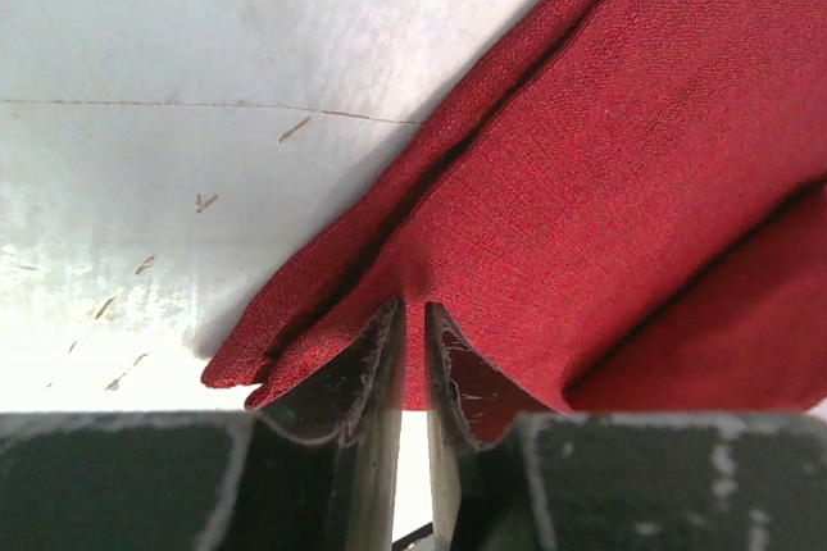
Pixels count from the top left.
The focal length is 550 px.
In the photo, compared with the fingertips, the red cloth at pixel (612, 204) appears higher.
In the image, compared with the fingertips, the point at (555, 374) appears lower.
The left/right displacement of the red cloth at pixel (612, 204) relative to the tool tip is 6.8 cm right.
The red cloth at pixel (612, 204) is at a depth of 18.3 cm.
